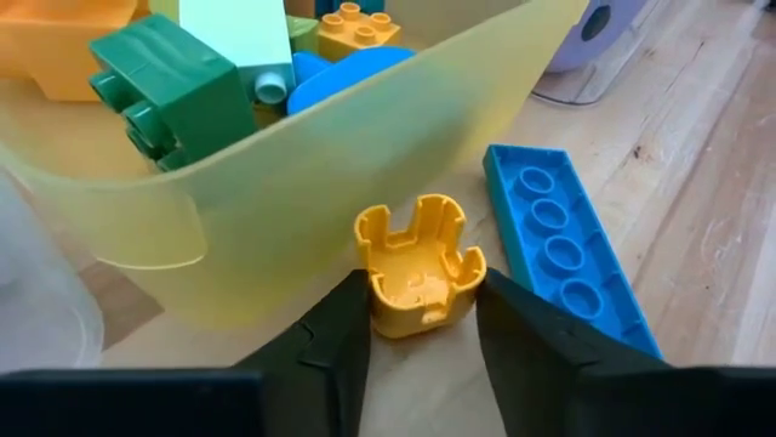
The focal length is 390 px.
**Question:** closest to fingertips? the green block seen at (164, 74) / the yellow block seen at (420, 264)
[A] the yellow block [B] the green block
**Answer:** [A]

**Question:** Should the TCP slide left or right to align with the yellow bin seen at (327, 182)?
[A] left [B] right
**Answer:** [A]

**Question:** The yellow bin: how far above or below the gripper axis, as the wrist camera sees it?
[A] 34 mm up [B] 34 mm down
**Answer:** [A]

